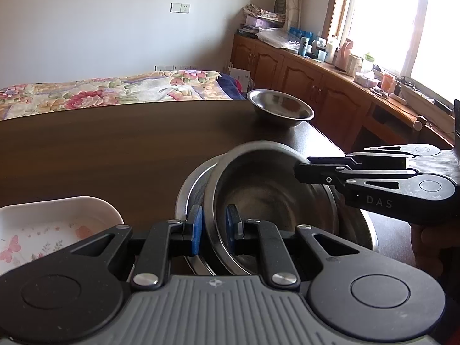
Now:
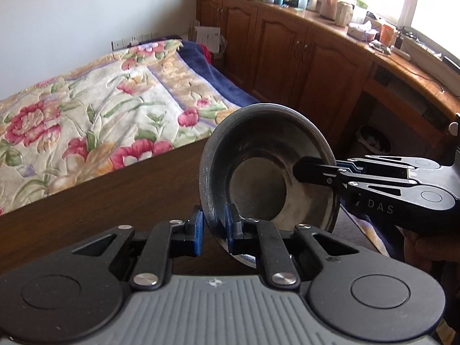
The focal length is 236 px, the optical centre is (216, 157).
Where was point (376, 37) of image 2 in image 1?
[378, 85]
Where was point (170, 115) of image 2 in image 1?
hidden
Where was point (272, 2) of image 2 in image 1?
[296, 52]
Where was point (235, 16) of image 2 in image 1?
[265, 62]
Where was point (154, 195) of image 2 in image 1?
[224, 111]
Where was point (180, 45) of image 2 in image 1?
[219, 76]
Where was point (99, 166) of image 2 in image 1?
hidden
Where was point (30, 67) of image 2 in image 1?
[79, 69]
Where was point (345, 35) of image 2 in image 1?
[352, 81]
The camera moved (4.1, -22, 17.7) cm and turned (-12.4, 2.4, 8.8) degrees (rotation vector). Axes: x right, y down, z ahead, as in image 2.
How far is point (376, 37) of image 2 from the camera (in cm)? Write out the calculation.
Same point in image 1: (378, 85)
Lens distortion: too large to triangulate
Depth by eye ≈ 88.8 cm
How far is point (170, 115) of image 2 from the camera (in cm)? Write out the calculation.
Same point in image 1: hidden, so can't triangulate
Depth by eye ≈ 73.8 cm
